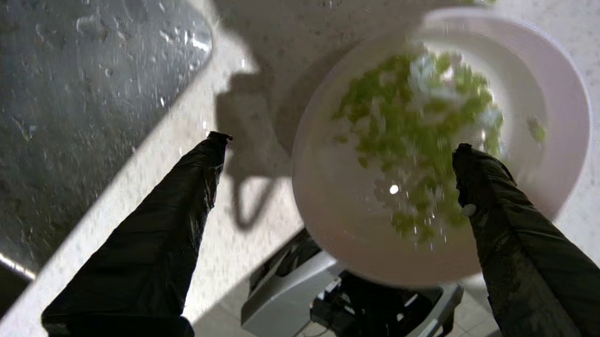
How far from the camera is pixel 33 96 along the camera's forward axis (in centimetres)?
40.0

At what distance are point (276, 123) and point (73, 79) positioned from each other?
0.335 meters

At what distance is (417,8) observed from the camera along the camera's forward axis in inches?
6.21

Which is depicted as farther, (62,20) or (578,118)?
(62,20)

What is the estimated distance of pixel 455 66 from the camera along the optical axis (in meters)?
0.144

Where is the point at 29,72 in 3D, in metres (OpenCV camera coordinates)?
(-0.309, -0.110, 0.388)

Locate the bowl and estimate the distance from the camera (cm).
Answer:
[561, 91], 13.0 cm

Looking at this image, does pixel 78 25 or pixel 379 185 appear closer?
pixel 379 185

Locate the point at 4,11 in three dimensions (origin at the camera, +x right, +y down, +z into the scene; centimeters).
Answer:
(-31.1, -16.6, 36.3)

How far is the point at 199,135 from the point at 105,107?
0.288 m

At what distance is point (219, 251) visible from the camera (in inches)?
8.28

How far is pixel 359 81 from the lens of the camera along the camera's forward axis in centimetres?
15.0

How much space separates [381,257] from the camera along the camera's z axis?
167mm

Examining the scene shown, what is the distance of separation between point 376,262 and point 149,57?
0.342 metres

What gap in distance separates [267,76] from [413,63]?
70 mm

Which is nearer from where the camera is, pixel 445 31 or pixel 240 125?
pixel 445 31

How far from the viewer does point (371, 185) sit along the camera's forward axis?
6.71 inches

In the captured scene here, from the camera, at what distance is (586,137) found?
13.2cm
